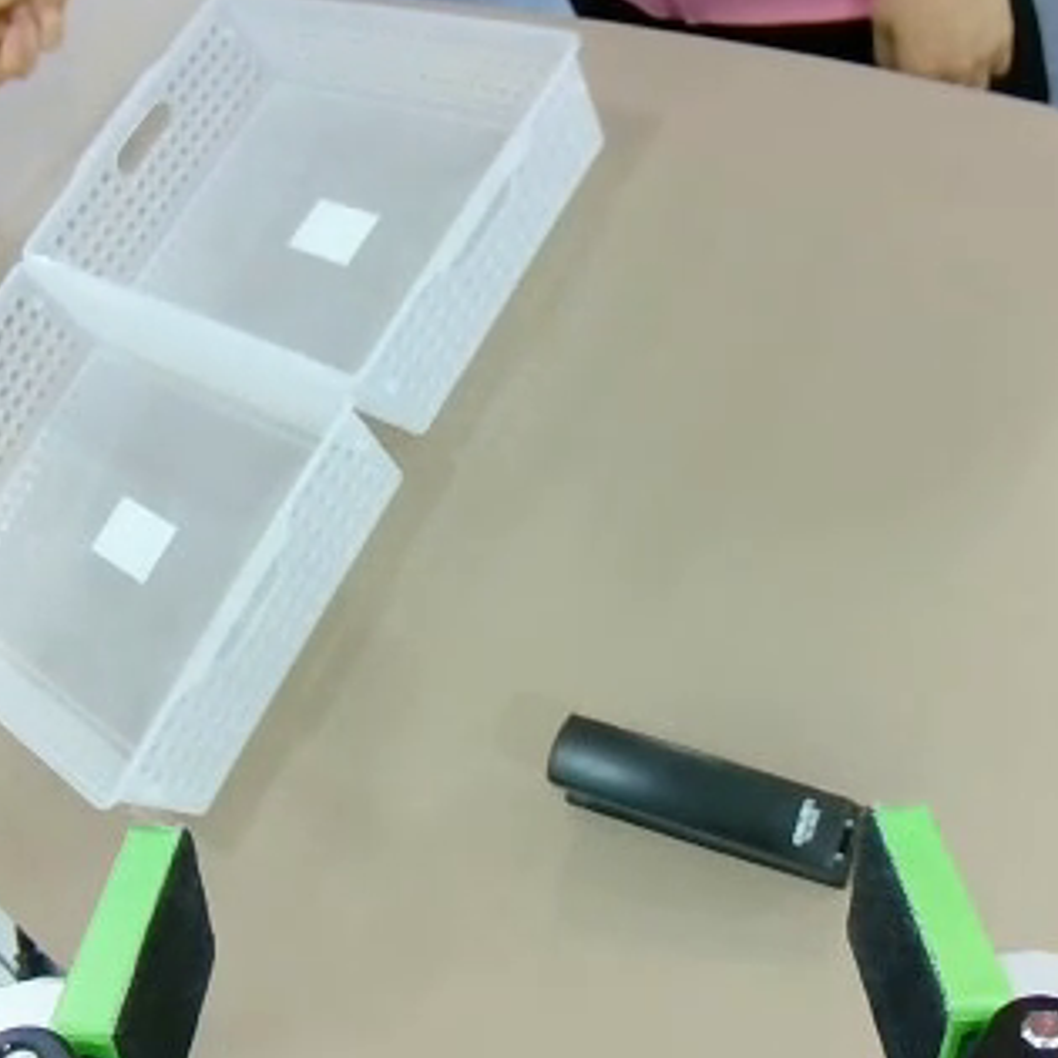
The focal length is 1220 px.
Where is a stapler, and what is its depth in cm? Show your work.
Location: (713, 807)
Edge pixels: (691, 840), (717, 757)
Size in pixels = sqrt((717 - 691)^2 + (840 - 757)^2) = 87 px
True size ≈ 3.2 cm
Distance from the camera = focal length * true size / size in pixels = 1220 * 3.2 / 87 = 44.9 cm
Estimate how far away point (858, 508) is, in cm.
49.5
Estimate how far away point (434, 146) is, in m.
0.68
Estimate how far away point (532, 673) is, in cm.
52.2
